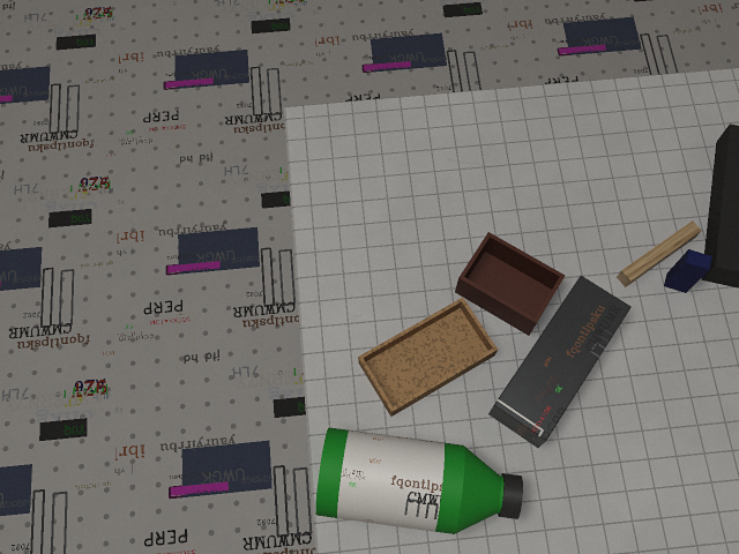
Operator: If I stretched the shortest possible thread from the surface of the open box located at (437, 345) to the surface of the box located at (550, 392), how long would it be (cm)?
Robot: 2 cm.
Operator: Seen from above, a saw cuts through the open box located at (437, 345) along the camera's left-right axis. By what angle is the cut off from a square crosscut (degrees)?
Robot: 60 degrees.
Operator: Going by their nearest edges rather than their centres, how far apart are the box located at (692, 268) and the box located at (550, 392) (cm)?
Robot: 5 cm.
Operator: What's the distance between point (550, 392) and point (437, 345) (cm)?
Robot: 10 cm.
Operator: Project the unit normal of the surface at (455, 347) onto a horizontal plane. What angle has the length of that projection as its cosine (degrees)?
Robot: 90 degrees.
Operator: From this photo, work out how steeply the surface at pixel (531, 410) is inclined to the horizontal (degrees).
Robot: 0 degrees.
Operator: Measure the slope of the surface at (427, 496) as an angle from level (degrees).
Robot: 22 degrees.
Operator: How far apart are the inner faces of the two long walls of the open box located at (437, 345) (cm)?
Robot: 4 cm.
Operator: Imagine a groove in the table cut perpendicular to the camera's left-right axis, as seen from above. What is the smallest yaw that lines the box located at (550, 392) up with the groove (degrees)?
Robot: 36 degrees.
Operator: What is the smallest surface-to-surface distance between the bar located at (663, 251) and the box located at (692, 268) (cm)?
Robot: 1 cm.
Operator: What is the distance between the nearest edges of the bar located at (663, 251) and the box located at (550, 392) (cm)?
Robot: 3 cm.
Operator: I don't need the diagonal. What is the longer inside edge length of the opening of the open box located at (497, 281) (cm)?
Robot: 6 cm.
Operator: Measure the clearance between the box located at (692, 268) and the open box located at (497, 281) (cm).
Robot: 9 cm.
